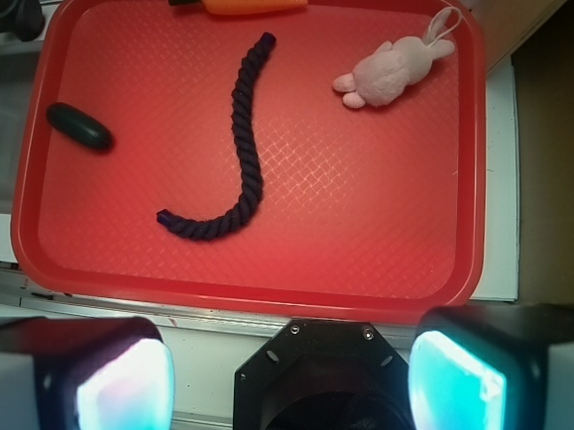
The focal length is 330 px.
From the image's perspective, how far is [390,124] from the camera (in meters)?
0.299

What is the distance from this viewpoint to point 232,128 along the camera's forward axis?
11.47 inches

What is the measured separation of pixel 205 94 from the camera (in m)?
0.303

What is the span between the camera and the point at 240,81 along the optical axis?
11.56 inches

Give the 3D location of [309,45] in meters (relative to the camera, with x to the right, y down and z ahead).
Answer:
(0.022, -0.161, 0.308)

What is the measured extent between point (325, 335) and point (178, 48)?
0.296m

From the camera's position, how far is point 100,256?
0.288m

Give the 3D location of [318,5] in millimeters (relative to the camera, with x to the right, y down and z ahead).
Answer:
(31, -204, 312)

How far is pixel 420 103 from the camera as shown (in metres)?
0.301

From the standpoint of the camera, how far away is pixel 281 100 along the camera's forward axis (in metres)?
0.302

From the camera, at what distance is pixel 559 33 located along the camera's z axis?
0.247 m

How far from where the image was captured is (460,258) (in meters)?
0.283

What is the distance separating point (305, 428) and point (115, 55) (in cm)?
36.0

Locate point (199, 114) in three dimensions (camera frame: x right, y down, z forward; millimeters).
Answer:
(-81, -93, 301)

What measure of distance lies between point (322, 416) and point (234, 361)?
0.103m

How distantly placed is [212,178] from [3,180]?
0.700ft

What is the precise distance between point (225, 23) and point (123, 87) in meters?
0.117

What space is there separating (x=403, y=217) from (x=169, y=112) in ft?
0.772
